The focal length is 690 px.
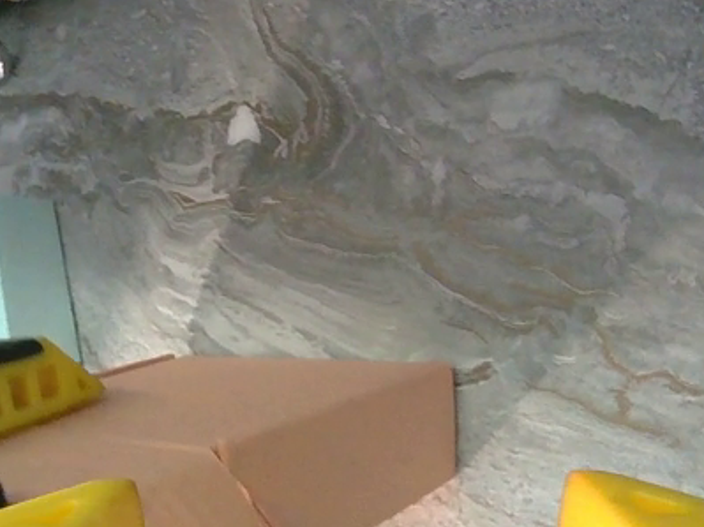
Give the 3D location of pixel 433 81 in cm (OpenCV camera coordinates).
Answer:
(2.9, -6.4, 24.2)

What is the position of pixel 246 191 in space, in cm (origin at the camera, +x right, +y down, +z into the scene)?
(-4.7, -3.2, 30.5)

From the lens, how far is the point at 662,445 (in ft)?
0.65

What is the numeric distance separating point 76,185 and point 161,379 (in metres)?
0.18

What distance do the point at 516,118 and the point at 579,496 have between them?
0.16 metres

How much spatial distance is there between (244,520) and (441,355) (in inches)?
4.23

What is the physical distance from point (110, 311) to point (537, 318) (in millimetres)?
247

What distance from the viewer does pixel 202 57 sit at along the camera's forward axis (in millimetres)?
323

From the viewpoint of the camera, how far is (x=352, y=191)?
0.876 feet

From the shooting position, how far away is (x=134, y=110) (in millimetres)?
358

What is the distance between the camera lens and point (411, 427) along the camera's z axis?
0.22 meters

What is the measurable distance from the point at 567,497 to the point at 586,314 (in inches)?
4.95

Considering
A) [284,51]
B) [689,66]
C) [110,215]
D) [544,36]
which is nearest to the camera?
[689,66]

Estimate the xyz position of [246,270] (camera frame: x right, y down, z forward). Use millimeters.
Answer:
(-47, 3, 306)

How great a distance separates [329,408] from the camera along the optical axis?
188mm

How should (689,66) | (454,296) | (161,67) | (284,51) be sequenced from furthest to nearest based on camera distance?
(161,67), (284,51), (454,296), (689,66)

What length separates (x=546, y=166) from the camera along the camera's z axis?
21.7 cm

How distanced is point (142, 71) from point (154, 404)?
0.664 ft

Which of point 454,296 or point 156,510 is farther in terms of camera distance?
point 454,296

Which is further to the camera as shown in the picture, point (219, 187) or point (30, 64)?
point (30, 64)

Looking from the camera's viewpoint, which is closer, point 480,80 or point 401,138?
point 480,80

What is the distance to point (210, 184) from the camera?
32.1cm

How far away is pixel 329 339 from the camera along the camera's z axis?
27.6cm
